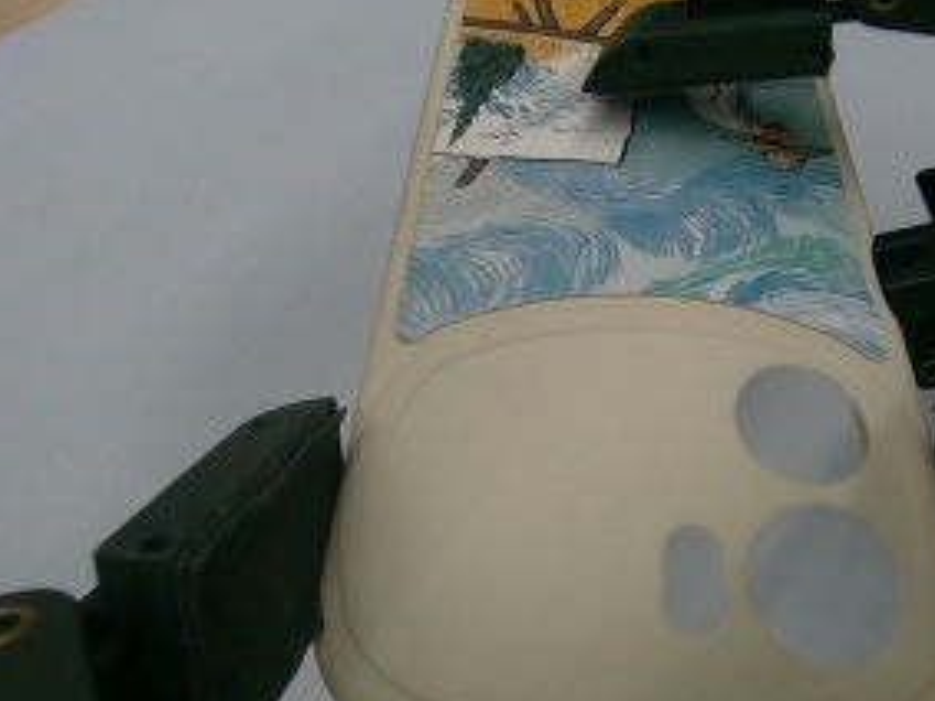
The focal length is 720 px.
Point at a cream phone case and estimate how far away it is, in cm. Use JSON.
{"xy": [645, 580], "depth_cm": 8.1}
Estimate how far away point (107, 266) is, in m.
0.288
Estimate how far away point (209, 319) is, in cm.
27.9
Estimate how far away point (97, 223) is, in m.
0.297
